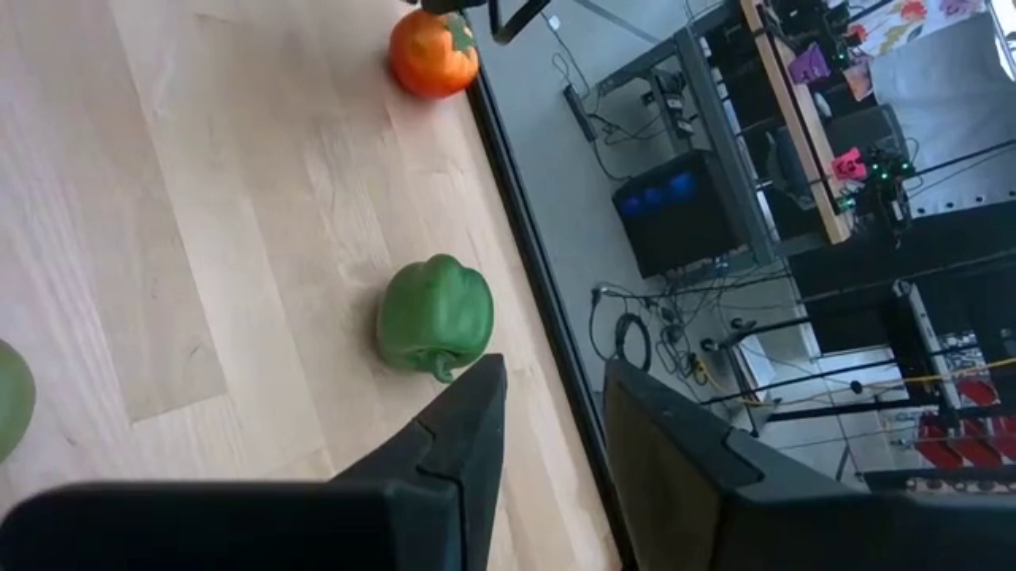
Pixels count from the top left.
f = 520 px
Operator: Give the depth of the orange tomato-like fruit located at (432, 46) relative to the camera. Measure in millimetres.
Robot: About 435 millimetres.
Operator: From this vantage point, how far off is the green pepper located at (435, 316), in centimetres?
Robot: About 33.8 centimetres.
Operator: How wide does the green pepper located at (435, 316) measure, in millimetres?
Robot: About 79 millimetres.
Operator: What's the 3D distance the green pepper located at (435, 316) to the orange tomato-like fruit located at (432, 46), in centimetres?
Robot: About 24.5 centimetres.
